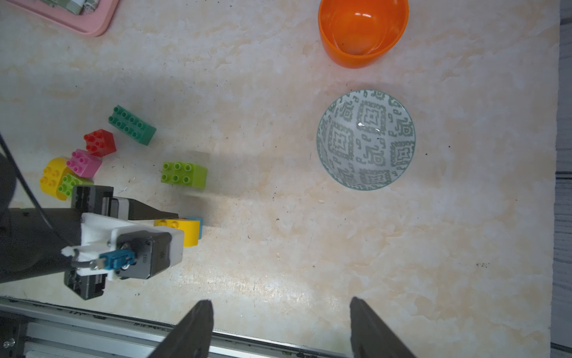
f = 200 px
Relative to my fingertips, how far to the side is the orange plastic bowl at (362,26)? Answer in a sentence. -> The sideways correction needed to align the end effector with the orange plastic bowl at (362,26) is 4.3 in to the right.
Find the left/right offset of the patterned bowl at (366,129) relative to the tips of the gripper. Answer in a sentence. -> The off-center distance of the patterned bowl at (366,129) from the gripper centerline is 4.5 in to the right.
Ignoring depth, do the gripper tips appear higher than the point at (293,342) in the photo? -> Yes.
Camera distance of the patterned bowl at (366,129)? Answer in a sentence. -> Seen from the camera, the patterned bowl at (366,129) lies at a depth of 10.8 in.
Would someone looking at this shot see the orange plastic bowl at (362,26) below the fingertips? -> No.
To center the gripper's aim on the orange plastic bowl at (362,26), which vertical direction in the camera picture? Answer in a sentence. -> For the jaws to point directly at the orange plastic bowl at (362,26), the camera frame direction is up.
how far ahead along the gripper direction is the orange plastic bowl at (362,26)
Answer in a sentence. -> The orange plastic bowl at (362,26) lies ahead of the gripper tips, along the gripper axis, by 11.2 in.
